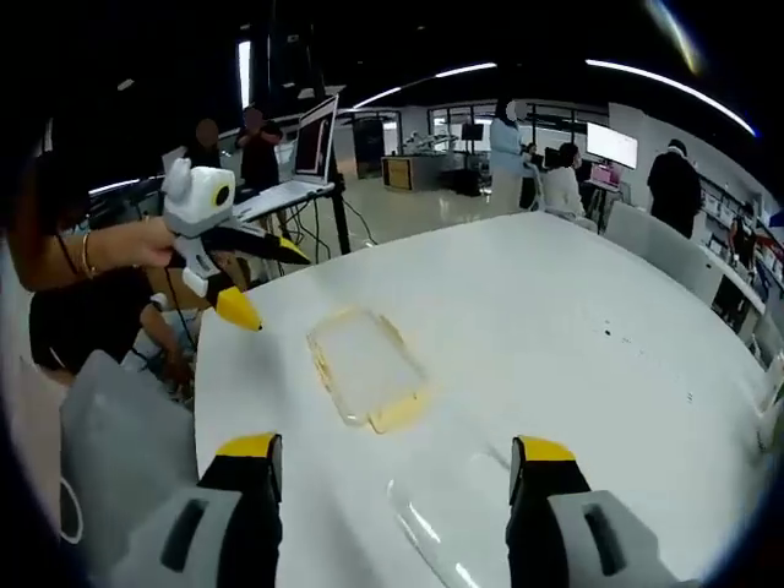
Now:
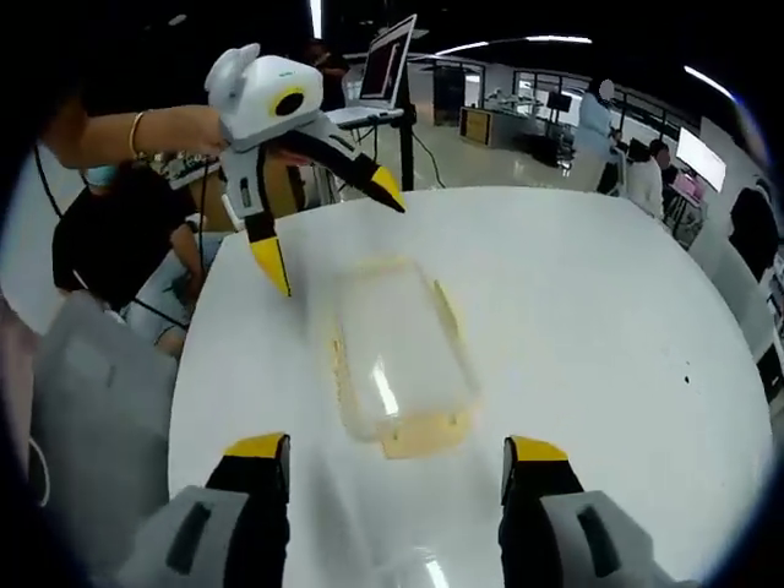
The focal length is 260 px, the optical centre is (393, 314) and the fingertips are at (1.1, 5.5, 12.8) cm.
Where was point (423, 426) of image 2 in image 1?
[396, 406]
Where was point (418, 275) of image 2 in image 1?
[367, 316]
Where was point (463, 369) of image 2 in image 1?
[414, 367]
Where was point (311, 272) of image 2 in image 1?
[286, 329]
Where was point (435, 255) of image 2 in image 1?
[383, 299]
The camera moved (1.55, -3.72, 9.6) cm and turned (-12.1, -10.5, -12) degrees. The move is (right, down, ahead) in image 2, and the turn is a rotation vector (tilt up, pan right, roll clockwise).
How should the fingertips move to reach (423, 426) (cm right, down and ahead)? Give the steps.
Same point in image 1: (396, 406)
Lens distortion: small
With the camera's turn undone = (396, 406) rotated by (12.1, 10.5, 12) degrees = (430, 352)
Shift in y = 352 - 426 = -74 px
Pixels from centre = 352 - 314 = 38 px
Depth = (focal length · move down - pixels from centre · move ahead) / shift = (260 · (-3.72) - 38 · 9.6) / (-74) = (-967.2 - 364.8) / (-74) = -1332 / (-74) = 18.0 cm
Right of the camera ≈ 2.2 cm
Down from the camera ≈ 8.4 cm
From the fingertips = (right, down, depth) - fingertips = (2.2, 8.4, 18.0) - (1.1, 5.5, 12.8) = (1.1, 2.9, 5.2) cm
Is that point where the fingertips would close? no
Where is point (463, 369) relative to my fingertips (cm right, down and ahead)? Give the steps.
Same point in image 1: (414, 367)
Lens distortion: small
With the camera's turn undone = (414, 367) rotated by (12.1, 10.5, 12) degrees = (456, 321)
Shift in y = 321 - 369 = -48 px
Pixels from centre = 321 - 314 = 7 px
Depth = (focal length · move down - pixels from centre · move ahead) / shift = (260 · (-3.72) - 7 · 9.6) / (-48) = (-967.2 - 67.2) / (-48) = -1034.4 / (-48) = 21.6 cm
Right of the camera ≈ 6.0 cm
Down from the camera ≈ 4.7 cm
From the fingertips = (right, down, depth) - fingertips = (6.0, 4.7, 21.6) - (1.1, 5.5, 12.8) = (4.9, -0.8, 8.8) cm
Is that point where the fingertips would close? no
